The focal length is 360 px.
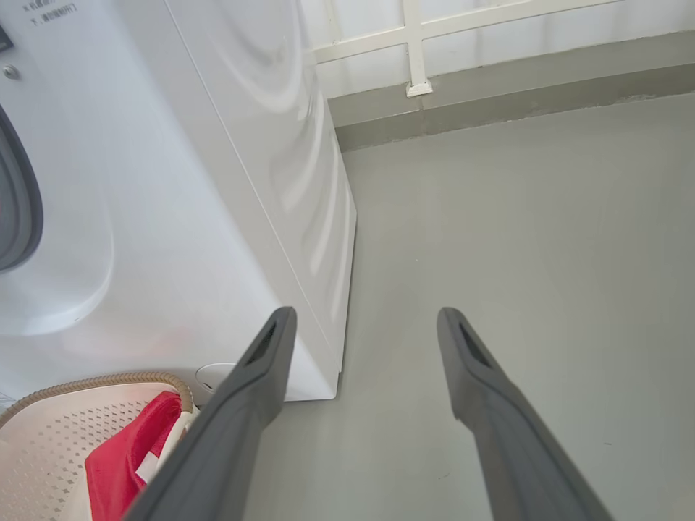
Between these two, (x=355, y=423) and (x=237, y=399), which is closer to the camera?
(x=237, y=399)

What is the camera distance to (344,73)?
1.15m

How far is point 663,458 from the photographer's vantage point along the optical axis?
1.136 ft

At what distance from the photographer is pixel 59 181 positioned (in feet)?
0.93

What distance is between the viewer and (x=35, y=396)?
438mm

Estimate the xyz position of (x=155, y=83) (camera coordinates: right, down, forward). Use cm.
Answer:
(-11.2, -10.2, 21.4)

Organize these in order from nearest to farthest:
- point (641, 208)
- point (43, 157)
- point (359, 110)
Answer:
point (43, 157) < point (641, 208) < point (359, 110)

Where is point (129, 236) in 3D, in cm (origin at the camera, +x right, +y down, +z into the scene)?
(-17.5, -1.9, 28.9)

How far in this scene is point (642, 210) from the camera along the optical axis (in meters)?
0.62

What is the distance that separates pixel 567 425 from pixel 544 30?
114.6 centimetres

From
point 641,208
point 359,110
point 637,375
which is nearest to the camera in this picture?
point 637,375

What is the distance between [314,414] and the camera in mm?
484

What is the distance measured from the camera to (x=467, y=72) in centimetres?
113.1

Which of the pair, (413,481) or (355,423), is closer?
(413,481)

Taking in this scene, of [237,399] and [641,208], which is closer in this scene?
[237,399]

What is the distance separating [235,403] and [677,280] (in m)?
0.67

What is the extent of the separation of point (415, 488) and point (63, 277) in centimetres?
44.0

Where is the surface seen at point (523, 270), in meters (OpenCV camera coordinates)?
(0.291, 0.018, 0.586)

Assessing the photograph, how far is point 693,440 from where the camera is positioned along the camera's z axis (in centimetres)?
35.1

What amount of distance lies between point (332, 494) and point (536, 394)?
282mm

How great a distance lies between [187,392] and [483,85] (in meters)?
1.05

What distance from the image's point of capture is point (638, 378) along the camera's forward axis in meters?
0.41

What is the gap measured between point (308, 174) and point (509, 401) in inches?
17.40
